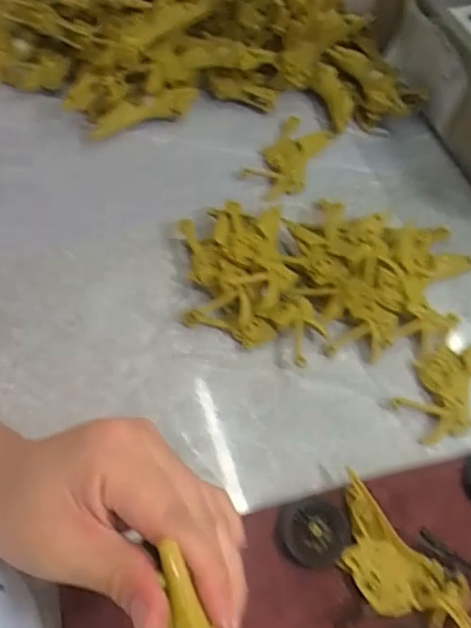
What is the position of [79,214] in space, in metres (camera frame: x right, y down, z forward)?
(-0.129, -0.082, 0.466)

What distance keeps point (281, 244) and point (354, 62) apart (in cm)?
22.4

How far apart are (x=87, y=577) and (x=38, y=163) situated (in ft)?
1.281

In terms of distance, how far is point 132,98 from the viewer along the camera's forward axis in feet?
1.643

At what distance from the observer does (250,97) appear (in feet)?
1.729

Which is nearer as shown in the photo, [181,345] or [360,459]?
[360,459]

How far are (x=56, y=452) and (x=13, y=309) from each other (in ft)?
0.656

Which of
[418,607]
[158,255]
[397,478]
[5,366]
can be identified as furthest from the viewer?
[158,255]

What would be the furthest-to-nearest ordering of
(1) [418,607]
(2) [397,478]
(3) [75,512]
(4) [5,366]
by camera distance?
1. (4) [5,366]
2. (2) [397,478]
3. (1) [418,607]
4. (3) [75,512]

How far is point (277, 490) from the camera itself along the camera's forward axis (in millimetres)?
340

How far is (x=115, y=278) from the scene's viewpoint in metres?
0.420

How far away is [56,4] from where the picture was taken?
1.807 feet

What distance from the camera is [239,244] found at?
414mm

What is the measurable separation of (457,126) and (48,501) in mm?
452

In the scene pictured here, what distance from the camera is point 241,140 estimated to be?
50.8cm

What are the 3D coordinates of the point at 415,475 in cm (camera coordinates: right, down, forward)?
(10.9, 9.8, 34.1)

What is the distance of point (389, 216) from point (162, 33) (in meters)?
0.261

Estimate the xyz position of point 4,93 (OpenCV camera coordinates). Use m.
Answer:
(-0.219, -0.209, 0.534)

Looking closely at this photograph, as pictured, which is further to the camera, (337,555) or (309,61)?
(309,61)

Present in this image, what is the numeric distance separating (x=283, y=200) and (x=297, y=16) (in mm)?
168

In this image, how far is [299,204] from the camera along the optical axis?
472 millimetres

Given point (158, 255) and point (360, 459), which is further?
point (158, 255)

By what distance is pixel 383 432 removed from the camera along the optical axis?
367 mm
